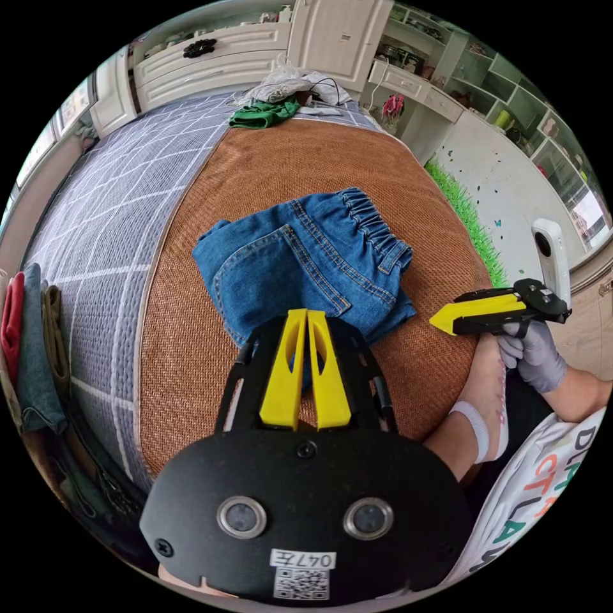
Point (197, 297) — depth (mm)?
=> Approximately 272 mm.
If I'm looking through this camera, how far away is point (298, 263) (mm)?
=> Close to 279 mm.
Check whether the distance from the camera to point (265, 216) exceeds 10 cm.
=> Yes.
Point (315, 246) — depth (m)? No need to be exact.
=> Point (315, 246) sits about 0.29 m away.
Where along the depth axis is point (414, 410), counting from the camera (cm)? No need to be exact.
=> Maybe 26 cm.
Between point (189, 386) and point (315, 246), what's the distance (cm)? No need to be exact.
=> Best guess: 30 cm.
